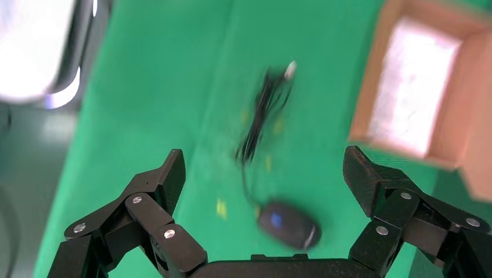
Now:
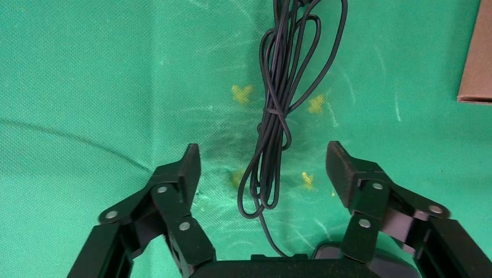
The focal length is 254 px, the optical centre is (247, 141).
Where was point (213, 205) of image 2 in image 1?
[222, 164]
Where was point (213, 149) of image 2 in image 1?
[228, 136]
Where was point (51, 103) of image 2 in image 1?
[167, 101]
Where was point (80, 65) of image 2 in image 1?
[183, 88]
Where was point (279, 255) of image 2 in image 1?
[250, 201]
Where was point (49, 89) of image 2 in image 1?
[168, 95]
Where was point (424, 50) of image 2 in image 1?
[337, 113]
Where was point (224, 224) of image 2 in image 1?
[225, 176]
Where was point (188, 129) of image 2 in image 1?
[220, 124]
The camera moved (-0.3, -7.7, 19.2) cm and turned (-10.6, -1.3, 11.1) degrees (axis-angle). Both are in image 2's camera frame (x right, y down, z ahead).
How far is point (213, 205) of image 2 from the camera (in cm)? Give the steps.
In image 1: (222, 164)
Lens distortion: small
Without the rotation = (222, 164) rotated by (10.6, 1.3, -11.1) degrees = (228, 121)
Shift in y = 121 - 205 = -84 px
Pixels from centre = 121 - 141 = -20 px
Depth = (focal length * move down - pixels from centre * move ahead) / shift = (254 * (-7.7) - (-20) * 19.2) / (-84) = (-1955.8 - (-384)) / (-84) = -1571.8 / (-84) = 18.7 cm
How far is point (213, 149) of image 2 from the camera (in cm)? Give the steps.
In image 1: (228, 136)
Lens distortion: small
Without the rotation = (228, 136) rotated by (10.6, 1.3, -11.1) degrees = (228, 92)
Shift in y = 92 - 149 = -57 px
Pixels from centre = 92 - 141 = -49 px
Depth = (focal length * move down - pixels from centre * move ahead) / shift = (254 * (-7.7) - (-49) * 19.2) / (-57) = (-1955.8 - (-940.8)) / (-57) = -1015 / (-57) = 17.8 cm
